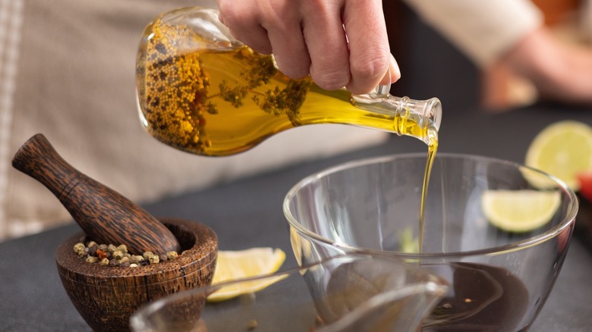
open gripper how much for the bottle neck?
About 0.022 meters, judging by the image.
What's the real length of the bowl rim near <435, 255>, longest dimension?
Roughly 0.156 meters.
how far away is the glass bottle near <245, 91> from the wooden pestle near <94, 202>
Just about 0.111 meters.
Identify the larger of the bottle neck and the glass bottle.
Looks like the glass bottle.
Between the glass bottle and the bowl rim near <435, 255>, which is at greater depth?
The glass bottle is the farther one.
